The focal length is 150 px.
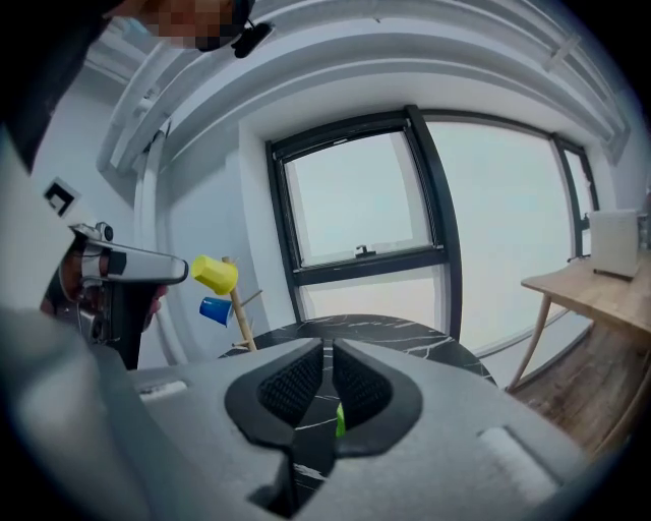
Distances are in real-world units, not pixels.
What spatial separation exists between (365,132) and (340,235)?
0.636 metres

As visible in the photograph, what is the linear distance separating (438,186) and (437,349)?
0.759 m

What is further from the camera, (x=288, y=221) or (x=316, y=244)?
(x=316, y=244)

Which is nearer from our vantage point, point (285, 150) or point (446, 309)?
point (446, 309)

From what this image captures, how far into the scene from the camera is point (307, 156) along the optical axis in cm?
86.0

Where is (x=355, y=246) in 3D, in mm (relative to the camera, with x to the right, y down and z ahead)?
(169, -88, 897)

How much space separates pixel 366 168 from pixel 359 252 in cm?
51.0

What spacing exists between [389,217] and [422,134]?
0.522m

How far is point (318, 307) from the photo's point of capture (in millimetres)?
965

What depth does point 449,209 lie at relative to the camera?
648 millimetres

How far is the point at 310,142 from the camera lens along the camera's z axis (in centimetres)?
78.6

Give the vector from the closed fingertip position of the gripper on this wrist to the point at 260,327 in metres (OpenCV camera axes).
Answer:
(-0.303, 0.255, 0.549)

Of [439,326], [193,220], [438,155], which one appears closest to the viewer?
[438,155]

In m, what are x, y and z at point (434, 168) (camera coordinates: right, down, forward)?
(0.568, -0.491, 0.637)

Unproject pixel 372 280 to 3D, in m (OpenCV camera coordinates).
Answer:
(0.267, 0.110, 0.871)

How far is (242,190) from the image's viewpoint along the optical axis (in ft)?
1.971

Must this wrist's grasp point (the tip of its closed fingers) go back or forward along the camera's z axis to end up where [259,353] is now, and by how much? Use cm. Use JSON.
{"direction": "back", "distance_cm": 2.9}

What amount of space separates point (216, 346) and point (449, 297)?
1.426m

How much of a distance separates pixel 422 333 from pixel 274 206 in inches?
36.68

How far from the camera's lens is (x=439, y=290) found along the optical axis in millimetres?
789

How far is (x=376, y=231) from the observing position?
2.819 ft

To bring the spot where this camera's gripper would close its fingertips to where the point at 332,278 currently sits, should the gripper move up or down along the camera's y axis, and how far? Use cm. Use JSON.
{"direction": "down", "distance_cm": 4.3}

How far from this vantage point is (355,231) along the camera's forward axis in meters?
0.884

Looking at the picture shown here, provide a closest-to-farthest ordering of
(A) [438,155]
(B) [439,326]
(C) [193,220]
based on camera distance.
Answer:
(A) [438,155] → (C) [193,220] → (B) [439,326]

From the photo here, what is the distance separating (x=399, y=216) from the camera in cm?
82.0

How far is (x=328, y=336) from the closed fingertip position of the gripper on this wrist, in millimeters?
477
